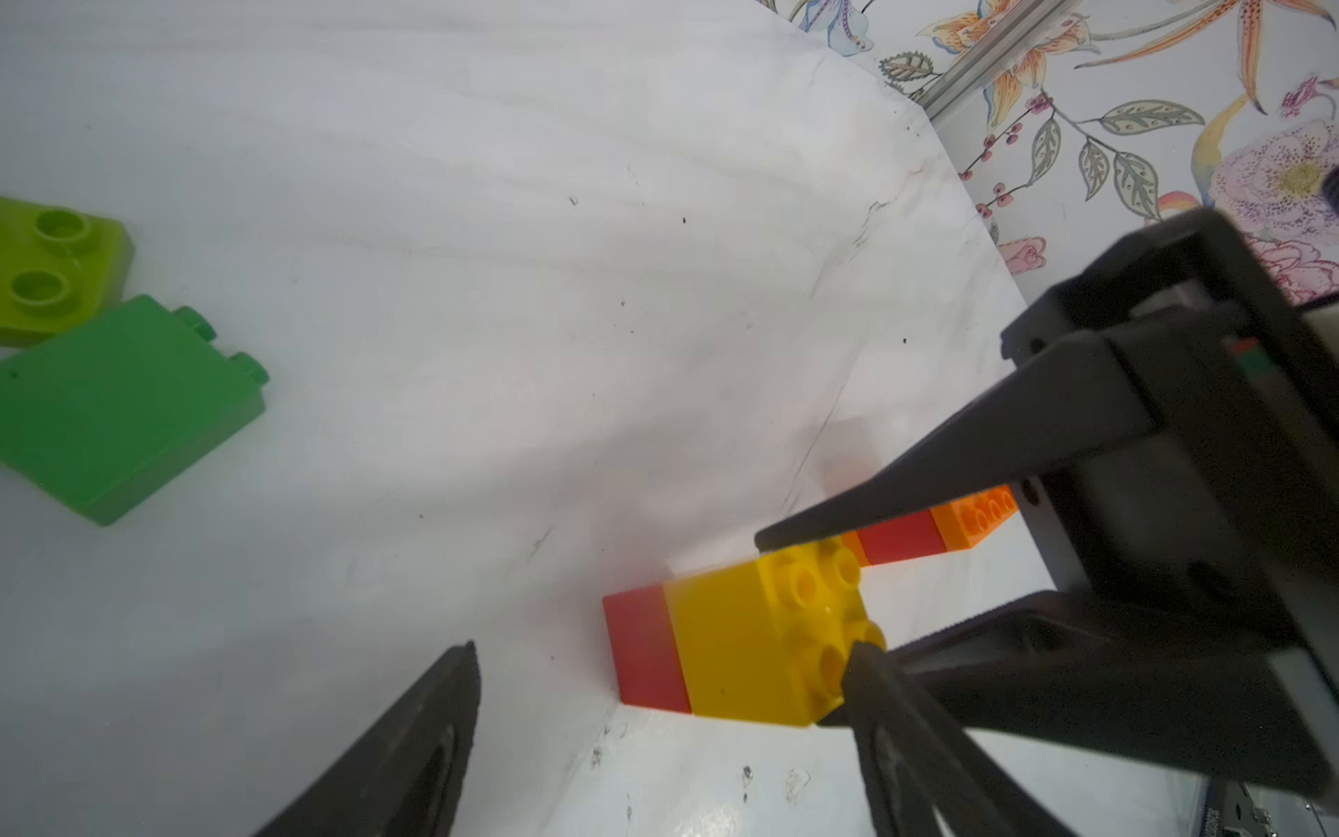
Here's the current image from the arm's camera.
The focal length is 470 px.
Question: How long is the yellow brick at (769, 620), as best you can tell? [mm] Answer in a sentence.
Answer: Tip to tip, the yellow brick at (769, 620) measures about 46 millimetres.

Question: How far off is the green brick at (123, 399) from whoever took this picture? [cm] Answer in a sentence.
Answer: The distance between the lens and the green brick at (123, 399) is 10.2 centimetres.

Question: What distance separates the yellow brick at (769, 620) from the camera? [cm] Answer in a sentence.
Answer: Seen from the camera, the yellow brick at (769, 620) lies at a depth of 9.6 centimetres.

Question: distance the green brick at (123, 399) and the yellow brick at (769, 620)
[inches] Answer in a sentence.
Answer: The segment joining the green brick at (123, 399) and the yellow brick at (769, 620) has a length of 5.7 inches.

